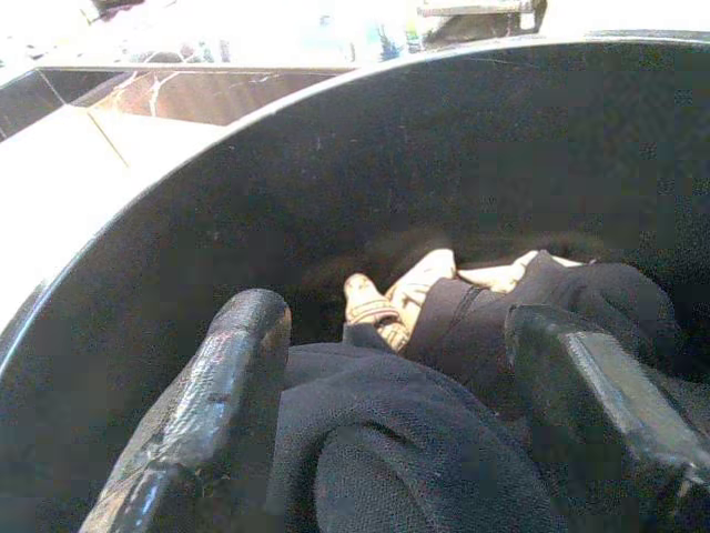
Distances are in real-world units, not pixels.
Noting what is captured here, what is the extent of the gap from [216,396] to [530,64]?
219mm

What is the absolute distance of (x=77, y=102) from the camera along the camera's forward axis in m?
0.840

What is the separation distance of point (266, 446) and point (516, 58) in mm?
216

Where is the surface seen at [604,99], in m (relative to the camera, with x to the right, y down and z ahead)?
(0.115, -0.078, 0.211)

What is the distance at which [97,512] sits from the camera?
0.053m

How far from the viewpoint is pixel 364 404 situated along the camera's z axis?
134 millimetres

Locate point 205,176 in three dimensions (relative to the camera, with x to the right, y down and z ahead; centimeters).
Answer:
(-8.7, -5.1, 25.4)

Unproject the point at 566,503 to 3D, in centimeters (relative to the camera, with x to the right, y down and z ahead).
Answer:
(3.5, 4.0, 7.6)

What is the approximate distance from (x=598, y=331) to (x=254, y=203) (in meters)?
0.230

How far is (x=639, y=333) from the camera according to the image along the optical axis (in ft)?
0.717

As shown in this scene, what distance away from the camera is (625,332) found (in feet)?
0.713

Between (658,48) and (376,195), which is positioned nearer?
(658,48)

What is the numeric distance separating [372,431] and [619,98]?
0.616ft

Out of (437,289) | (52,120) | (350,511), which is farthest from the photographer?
(52,120)

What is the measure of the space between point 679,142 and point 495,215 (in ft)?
0.348

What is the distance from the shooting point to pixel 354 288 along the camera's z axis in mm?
291

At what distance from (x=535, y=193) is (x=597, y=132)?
0.052 m

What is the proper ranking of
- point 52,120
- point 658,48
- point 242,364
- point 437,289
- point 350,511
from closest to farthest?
point 242,364 < point 350,511 < point 658,48 < point 437,289 < point 52,120

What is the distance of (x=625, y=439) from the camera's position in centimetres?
6.1

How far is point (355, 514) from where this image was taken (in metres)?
0.114

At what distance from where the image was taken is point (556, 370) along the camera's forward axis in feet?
0.262

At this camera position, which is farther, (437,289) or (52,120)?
(52,120)

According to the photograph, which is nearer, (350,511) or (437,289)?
(350,511)
